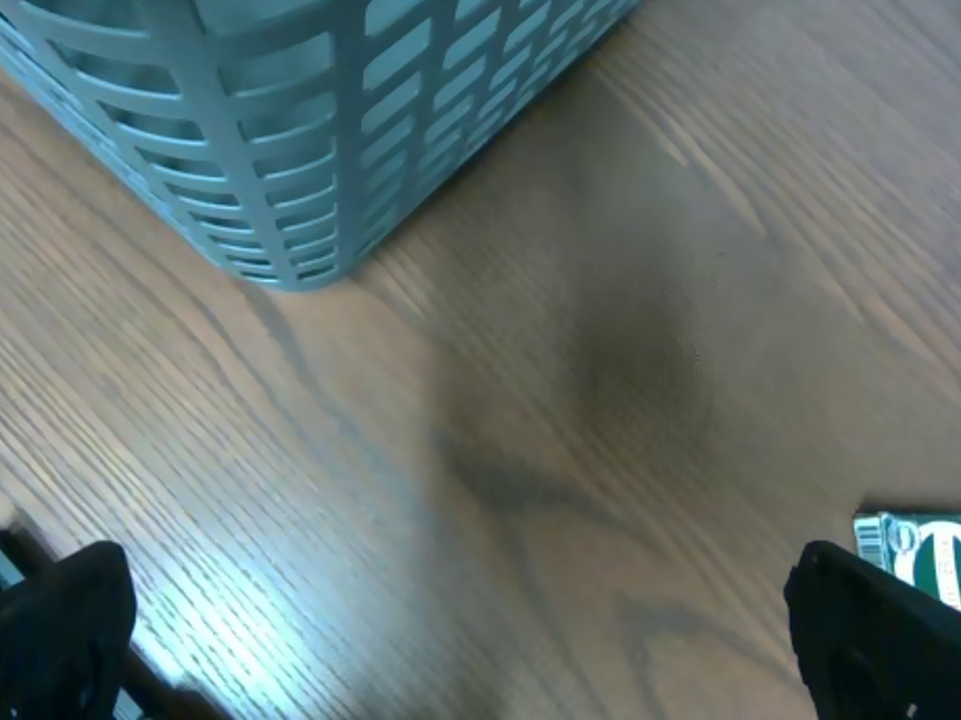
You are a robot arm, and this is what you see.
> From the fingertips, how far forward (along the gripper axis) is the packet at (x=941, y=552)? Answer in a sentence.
That'd be 18.0 centimeters.
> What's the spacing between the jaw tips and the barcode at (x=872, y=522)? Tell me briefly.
Estimated at 32.5 centimeters.
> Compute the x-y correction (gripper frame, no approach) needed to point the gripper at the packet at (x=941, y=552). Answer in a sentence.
The in-plane displacement from the gripper axis to the packet at (x=941, y=552) amounts to 23.7 centimeters to the right and 16.3 centimeters down.
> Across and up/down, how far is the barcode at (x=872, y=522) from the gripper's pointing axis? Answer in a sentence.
Shift 20.9 centimeters to the right and 15.6 centimeters down.
